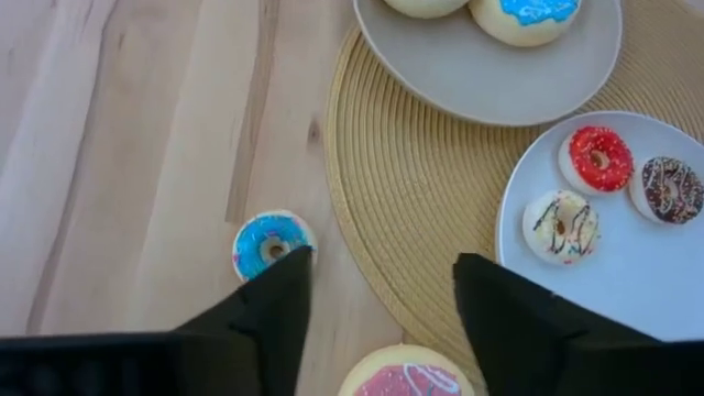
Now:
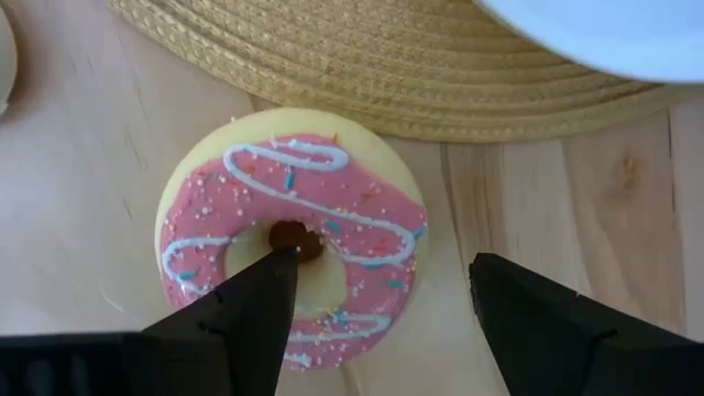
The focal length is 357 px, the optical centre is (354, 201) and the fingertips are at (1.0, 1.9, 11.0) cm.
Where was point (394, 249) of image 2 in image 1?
out of view
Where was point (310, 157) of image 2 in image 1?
[443, 382]
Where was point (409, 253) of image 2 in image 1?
out of view
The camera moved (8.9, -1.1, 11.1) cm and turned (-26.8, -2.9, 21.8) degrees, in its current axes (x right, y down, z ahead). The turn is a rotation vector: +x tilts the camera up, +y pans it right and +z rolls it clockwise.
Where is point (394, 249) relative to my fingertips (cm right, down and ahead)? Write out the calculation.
Match in image 1: out of view, so can't triangulate
Estimated depth ≈ 10.0 cm
Right of the camera = (x − centre x) × depth ÷ focal length = (394 − 354) × 10.0 ÷ 357 = 1.1 cm
Down from the camera = (y − centre y) × depth ÷ focal length = (249 − 201) × 10.0 ÷ 357 = 1.3 cm
From the fingertips = (right, down, depth) − fingertips = (1.1, 1.3, 10.0) − (1.0, 1.9, 11.0) = (0.1, -0.6, -1.0) cm
Between the fingers? yes
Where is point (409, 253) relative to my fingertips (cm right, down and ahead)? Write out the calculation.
Match in image 1: out of view, so can't triangulate
Estimated depth ≈ 10.1 cm
Right of the camera = (x − centre x) × depth ÷ focal length = (409 − 354) × 10.1 ÷ 357 = 1.6 cm
Down from the camera = (y − centre y) × depth ÷ focal length = (253 − 201) × 10.1 ÷ 357 = 1.5 cm
From the fingertips = (right, down, depth) − fingertips = (1.6, 1.5, 10.1) − (1.0, 1.9, 11.0) = (0.6, -0.4, -0.9) cm
Between the fingers? yes
